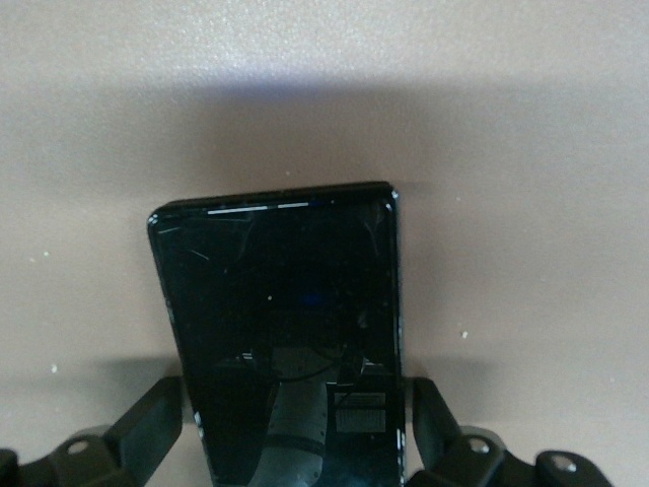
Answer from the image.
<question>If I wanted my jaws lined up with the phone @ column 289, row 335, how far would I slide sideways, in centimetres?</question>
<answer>left: 0.1 cm</answer>
